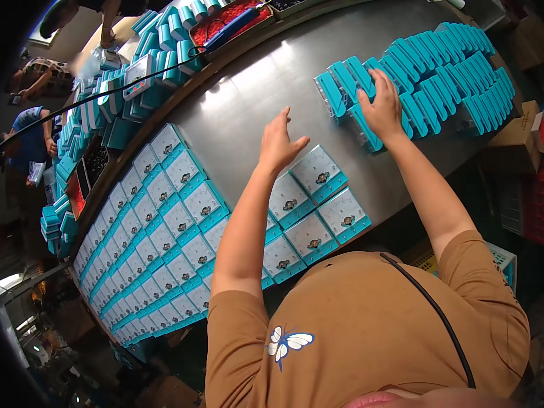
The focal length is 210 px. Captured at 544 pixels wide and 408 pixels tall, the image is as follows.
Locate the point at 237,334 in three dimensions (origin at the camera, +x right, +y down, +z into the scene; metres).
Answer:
(-0.047, 0.155, 0.213)

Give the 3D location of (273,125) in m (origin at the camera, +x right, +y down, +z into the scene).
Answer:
(-0.001, -0.154, 0.393)

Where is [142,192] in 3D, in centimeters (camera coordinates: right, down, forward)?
(-44.0, -4.2, 61.0)

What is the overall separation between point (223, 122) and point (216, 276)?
0.444 m

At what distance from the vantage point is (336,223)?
50.5 cm

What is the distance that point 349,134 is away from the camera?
519 mm

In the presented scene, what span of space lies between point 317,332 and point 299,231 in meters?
0.332

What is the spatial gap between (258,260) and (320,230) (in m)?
0.225

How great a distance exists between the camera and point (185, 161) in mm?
562

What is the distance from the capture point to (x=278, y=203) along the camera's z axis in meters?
0.528

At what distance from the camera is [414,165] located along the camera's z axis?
0.957 ft

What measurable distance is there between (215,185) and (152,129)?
0.308 metres

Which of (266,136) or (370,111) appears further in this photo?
(266,136)

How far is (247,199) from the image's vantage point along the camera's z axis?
0.354m

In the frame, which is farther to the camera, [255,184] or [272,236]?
[272,236]

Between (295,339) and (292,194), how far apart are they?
36.3 centimetres

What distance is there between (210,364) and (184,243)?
1.488ft

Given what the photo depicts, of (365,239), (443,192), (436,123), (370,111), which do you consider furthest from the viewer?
(365,239)

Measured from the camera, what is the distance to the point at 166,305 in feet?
2.149

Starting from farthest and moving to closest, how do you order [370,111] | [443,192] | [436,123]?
[436,123]
[370,111]
[443,192]

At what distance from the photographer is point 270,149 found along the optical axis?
382 mm

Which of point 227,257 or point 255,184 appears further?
point 255,184

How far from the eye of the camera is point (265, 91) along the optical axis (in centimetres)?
53.7
